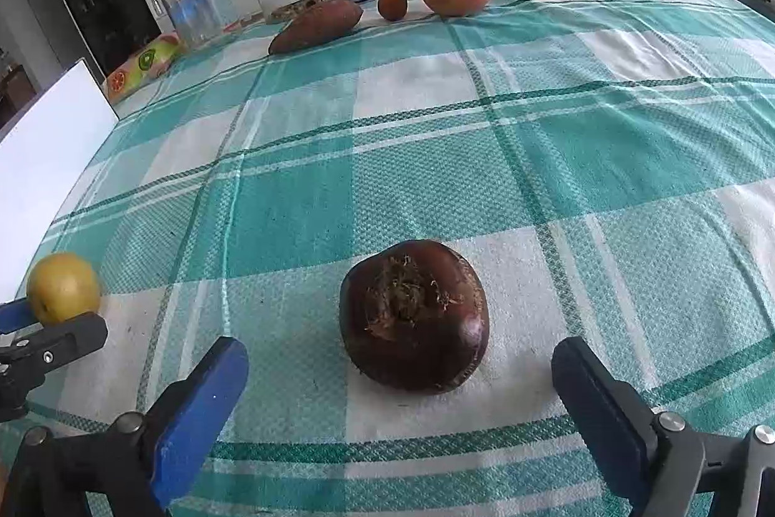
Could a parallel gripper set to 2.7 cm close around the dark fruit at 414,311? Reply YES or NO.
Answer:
NO
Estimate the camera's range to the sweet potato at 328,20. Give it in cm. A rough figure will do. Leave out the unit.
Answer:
31
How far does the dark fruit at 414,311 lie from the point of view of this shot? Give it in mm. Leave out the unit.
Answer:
107
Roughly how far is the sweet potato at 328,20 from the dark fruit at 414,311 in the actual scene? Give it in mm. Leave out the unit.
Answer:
308
